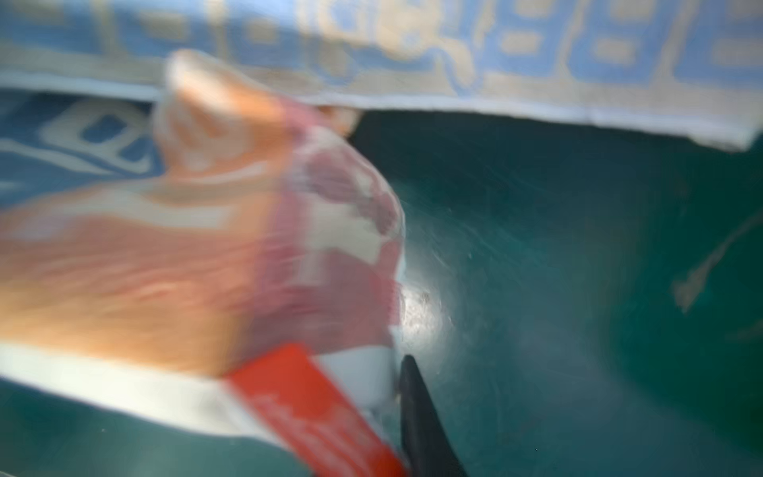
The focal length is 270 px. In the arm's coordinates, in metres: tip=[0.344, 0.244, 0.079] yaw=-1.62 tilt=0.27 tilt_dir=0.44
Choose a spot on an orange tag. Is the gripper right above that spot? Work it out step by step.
Orange tag: at (332, 441)
Where the gripper would land: (394, 287)
Gap right in the image ≈ -0.006 m
Gap up in the image ≈ 0.014 m, after correcting for the viewing angle (in raw pixels, the point is below the landing spot)
Image right, in the arm's axes = (cos(yaw), sin(yaw)) = (cos(-1.62), sin(-1.62)) = (-0.049, -0.999)
Image up, in the arm's axes = (-sin(yaw), cos(yaw)) = (0.999, -0.049)
Move = gap right × image right + gap up × image up = -0.006 × (-0.049, -0.999) + 0.014 × (0.999, -0.049) = (0.014, 0.005) m
Goal = tip + move = (0.344, 0.244) + (0.014, 0.005) = (0.358, 0.249) m
Length of the move = √(0.014² + 0.005²) = 0.015 m
Lined up (within 0.02 m)? 0.015 < 0.02, so yes
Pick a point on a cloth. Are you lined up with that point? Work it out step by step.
Cloth: at (650, 65)
Where the gripper would land: (394, 287)
Gap right in the image ≈ 0.109 m
Gap up in the image ≈ 0.106 m
Image right, in the arm's axes = (cos(yaw), sin(yaw)) = (cos(-1.62), sin(-1.62)) = (-0.049, -0.999)
Image up, in the arm's axes = (-sin(yaw), cos(yaw)) = (0.999, -0.049)
Move = gap right × image right + gap up × image up = 0.109 × (-0.049, -0.999) + 0.106 × (0.999, -0.049) = (0.101, -0.114) m
Goal = tip + move = (0.344, 0.244) + (0.101, -0.114) = (0.445, 0.130) m
Length of the move = √(0.101² + (-0.114)²) = 0.152 m
Lined up (within 0.02 m)? 0.152 ≥ 0.02, so no
